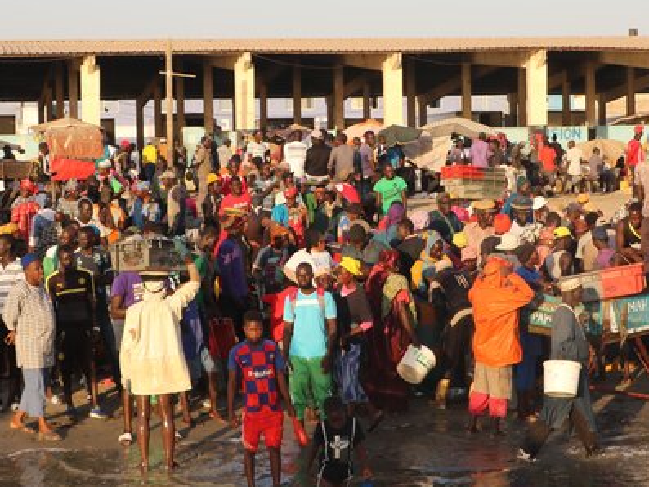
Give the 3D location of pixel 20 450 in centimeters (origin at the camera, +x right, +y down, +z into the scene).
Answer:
(-275, 187, 1395)

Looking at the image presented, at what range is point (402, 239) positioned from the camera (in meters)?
16.8

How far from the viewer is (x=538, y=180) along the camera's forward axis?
92.5 ft

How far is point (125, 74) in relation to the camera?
125 ft

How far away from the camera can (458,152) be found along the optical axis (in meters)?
28.4

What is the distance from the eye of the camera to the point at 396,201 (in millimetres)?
20782

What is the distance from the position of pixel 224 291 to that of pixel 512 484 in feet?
14.2

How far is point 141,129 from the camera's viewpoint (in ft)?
138

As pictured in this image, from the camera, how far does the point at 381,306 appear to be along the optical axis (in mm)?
15208

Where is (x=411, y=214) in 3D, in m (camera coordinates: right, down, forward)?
(1.28, -0.42, 22.43)

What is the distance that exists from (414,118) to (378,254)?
24.3 m

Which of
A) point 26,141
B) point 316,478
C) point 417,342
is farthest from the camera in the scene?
point 26,141

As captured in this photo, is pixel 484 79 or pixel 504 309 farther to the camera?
pixel 484 79

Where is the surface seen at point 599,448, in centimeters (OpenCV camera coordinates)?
(247, 185, 1362)

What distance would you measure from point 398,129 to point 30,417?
50.7 feet

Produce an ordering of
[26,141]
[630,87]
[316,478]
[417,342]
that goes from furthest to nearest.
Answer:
[630,87] → [26,141] → [417,342] → [316,478]

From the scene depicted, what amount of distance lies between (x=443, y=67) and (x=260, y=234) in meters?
21.7

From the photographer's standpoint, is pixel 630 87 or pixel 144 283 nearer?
pixel 144 283

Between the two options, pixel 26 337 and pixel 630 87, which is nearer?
pixel 26 337

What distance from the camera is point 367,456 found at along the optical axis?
12478mm

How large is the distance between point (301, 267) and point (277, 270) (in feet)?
11.9

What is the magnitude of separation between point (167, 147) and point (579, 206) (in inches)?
490

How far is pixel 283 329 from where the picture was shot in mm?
13374
